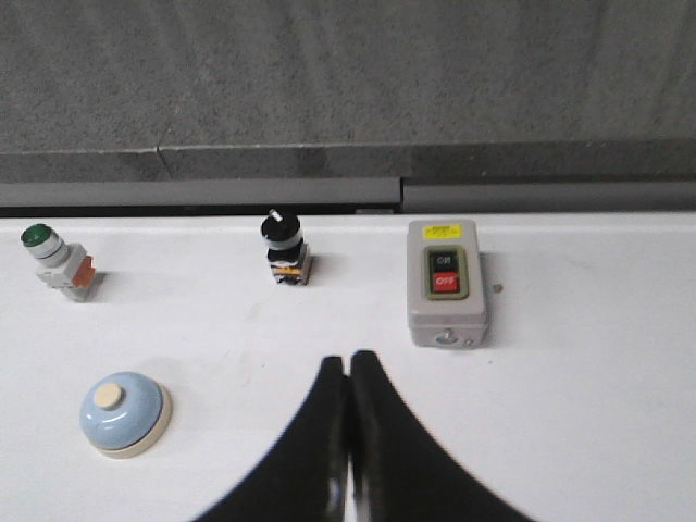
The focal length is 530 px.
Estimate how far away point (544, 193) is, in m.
0.472
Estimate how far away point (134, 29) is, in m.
0.653
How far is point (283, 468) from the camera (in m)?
0.072
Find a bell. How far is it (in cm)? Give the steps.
Position in the image: (125, 411)
Opposite edges: (89, 391), (159, 437)
Size in pixels = sqrt((159 - 89)**2 + (437 - 391)**2) = 84 px
Physical size ~ 6.3 cm
Depth = focal length * physical size / size in pixels = 530 * 6.3 / 84 = 39.8 cm
